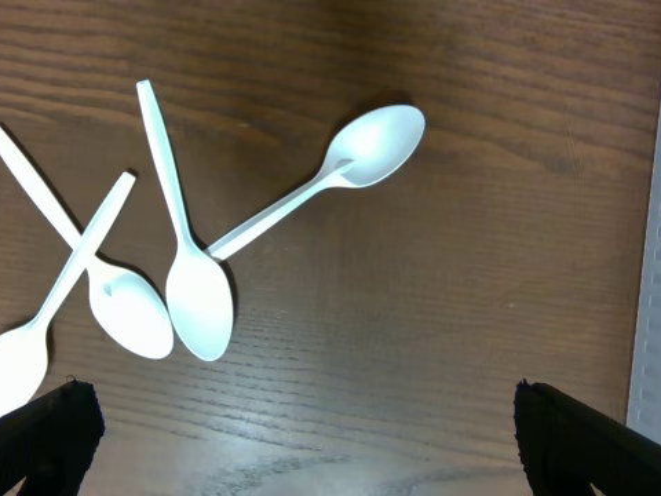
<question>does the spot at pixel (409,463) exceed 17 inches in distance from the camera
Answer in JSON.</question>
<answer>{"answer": false}</answer>
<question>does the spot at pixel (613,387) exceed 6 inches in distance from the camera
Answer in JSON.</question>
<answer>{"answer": true}</answer>
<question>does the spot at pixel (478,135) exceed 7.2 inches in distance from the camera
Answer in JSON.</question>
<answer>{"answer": true}</answer>
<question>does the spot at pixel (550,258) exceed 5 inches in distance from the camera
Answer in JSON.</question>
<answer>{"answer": true}</answer>
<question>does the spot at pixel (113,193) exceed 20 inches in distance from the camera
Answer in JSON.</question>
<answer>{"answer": false}</answer>
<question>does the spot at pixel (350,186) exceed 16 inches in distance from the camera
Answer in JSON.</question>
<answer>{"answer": false}</answer>
